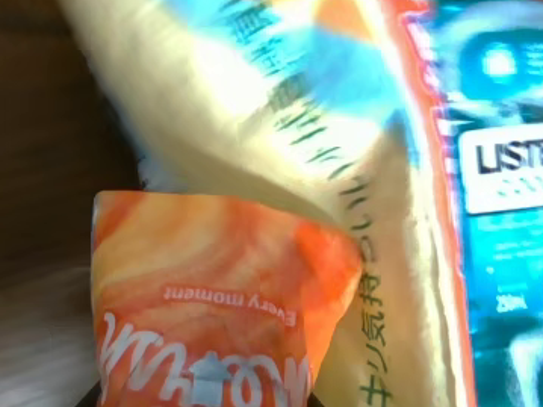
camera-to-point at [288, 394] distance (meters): 0.072
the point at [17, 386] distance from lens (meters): 0.121
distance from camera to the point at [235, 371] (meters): 0.070
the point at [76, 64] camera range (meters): 0.132
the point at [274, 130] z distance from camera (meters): 0.111
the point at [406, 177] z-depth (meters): 0.115
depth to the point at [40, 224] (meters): 0.125
